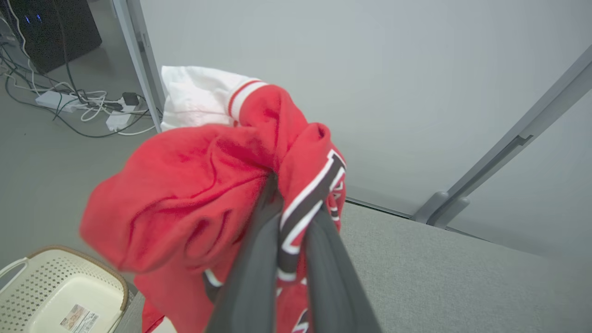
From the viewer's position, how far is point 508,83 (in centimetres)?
46.9

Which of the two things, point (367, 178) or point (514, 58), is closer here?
point (514, 58)

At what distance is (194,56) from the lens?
652mm

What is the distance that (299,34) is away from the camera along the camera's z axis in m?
0.531

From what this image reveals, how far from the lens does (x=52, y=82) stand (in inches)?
45.88

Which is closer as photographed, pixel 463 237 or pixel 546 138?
pixel 463 237

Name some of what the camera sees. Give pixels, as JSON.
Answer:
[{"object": "red jersey", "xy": [194, 184]}]

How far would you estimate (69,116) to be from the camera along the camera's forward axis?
1050mm

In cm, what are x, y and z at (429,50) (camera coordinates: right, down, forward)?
(28.9, -23.4, 47.4)

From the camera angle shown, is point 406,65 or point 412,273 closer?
point 412,273

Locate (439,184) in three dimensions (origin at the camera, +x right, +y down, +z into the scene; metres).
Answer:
(0.454, 0.079, 0.703)

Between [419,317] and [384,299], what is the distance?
2.19 inches

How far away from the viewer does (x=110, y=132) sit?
1004 mm

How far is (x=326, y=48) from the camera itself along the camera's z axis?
53.3cm

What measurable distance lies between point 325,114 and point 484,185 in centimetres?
52.3

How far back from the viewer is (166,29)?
2.029 ft

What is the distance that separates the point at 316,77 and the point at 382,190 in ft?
1.493

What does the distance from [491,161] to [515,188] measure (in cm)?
13.8
